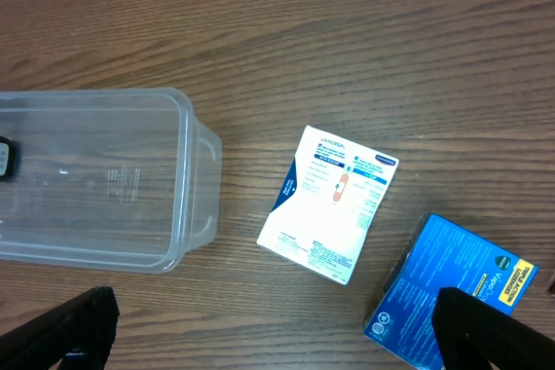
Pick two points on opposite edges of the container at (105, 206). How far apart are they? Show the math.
Physical size ≈ 13.4 cm
Opposite edges: (83, 90), (83, 266)
Apparent size = 266 − 90 = 176 px
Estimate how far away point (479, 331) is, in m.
0.07
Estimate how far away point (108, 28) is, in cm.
37.6
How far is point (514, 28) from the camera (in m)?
0.28
